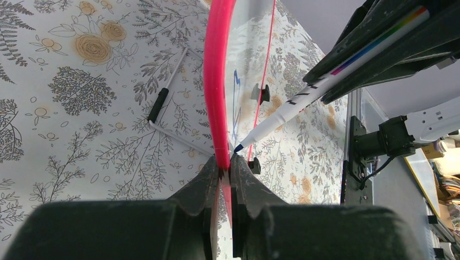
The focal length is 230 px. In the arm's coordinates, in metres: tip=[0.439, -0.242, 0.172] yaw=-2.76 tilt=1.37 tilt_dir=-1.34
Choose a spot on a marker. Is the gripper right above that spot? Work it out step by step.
Marker: at (317, 89)
Where the gripper would land: (147, 197)
Error right in the picture ≈ 0.020 m
Error up in the picture ≈ 0.031 m
Picture right, in the arm's axes = (cos(yaw), sin(yaw)) = (cos(-2.76), sin(-2.76)) = (-0.928, -0.372)
Picture up, in the arm's axes = (-sin(yaw), cos(yaw)) = (0.372, -0.928)
Move = error right × picture right + error up × picture up = 0.020 × (-0.928, -0.372) + 0.031 × (0.372, -0.928) = (-0.007, -0.036) m
New position = tip + move = (0.439, -0.242) + (-0.007, -0.036) = (0.432, -0.278) m
Distance to move = √((-0.007)² + (-0.036)²) = 0.037 m
Lined up (within 0.02 m)? 0.037 ≥ 0.02, so no
